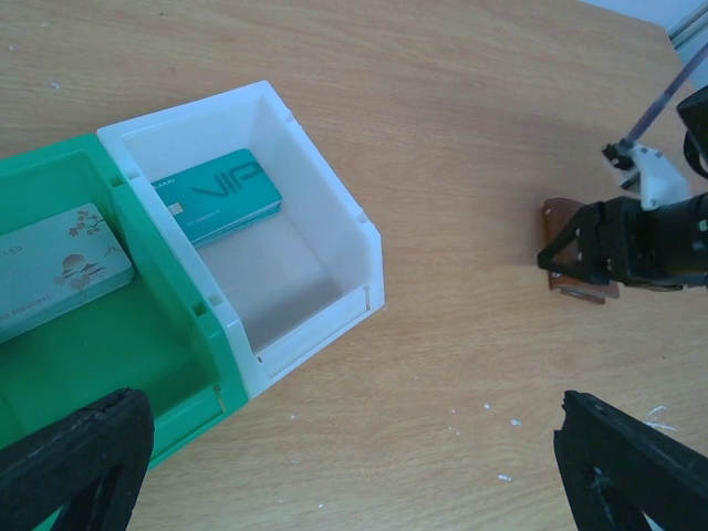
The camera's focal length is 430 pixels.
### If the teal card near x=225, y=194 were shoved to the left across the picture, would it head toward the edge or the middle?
the edge

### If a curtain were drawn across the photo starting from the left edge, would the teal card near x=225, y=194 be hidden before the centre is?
yes

